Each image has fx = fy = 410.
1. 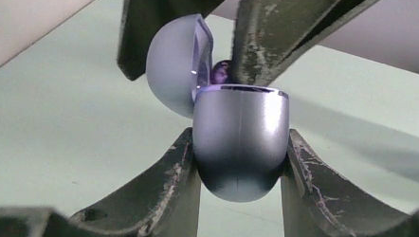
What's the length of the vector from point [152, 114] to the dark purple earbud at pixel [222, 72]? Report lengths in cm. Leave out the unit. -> 51.7
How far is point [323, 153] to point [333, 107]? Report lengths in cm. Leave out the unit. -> 10.8
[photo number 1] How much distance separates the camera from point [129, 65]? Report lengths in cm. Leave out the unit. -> 20.3
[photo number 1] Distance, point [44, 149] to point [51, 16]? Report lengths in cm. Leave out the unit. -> 30.5
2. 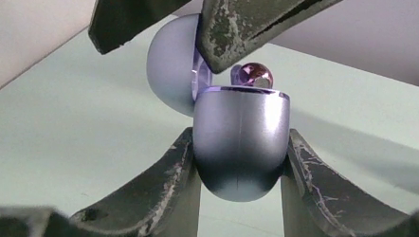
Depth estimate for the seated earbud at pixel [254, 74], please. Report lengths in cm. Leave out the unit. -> 12.1
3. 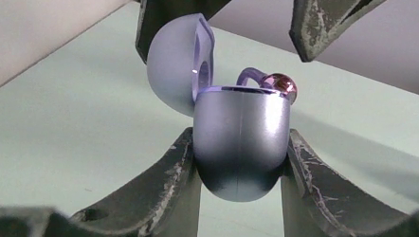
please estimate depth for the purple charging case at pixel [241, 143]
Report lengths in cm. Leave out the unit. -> 12.4
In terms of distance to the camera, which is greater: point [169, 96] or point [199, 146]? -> point [169, 96]
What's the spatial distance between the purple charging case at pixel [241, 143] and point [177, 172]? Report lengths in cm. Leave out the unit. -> 2.5
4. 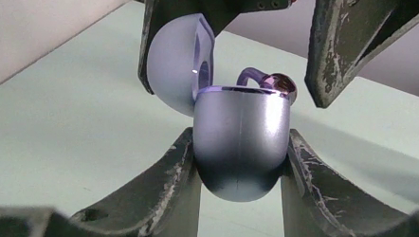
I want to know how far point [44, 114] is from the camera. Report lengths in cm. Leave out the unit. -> 63.2
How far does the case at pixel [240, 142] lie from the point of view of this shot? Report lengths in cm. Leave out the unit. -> 12.4
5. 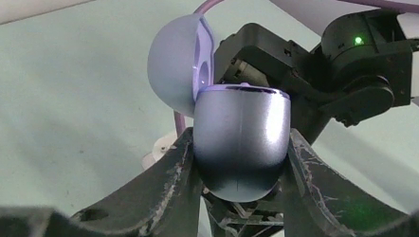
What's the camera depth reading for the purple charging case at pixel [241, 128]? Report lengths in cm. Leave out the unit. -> 12.1
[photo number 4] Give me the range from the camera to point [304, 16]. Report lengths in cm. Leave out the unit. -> 83.9
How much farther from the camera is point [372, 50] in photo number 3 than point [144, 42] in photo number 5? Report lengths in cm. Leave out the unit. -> 14.7
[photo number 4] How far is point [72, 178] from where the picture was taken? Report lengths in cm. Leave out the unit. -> 55.3
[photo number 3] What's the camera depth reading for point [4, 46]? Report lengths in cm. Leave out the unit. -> 65.6
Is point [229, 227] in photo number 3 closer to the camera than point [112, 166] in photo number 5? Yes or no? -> Yes.
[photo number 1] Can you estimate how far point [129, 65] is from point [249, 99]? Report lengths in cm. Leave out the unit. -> 11.1
